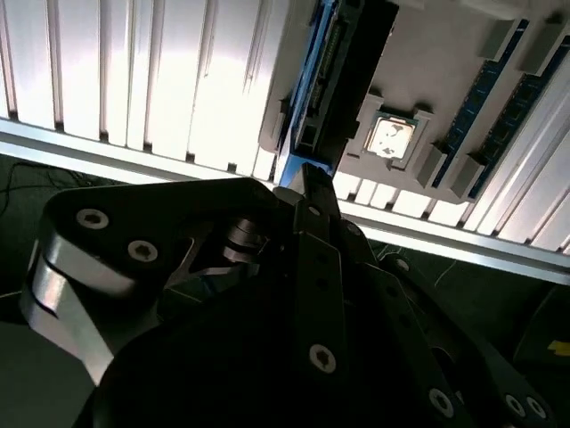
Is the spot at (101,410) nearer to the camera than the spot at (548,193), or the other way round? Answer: spot at (101,410)
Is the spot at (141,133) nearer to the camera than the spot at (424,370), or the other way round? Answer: spot at (424,370)
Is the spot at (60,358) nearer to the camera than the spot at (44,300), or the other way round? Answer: spot at (44,300)
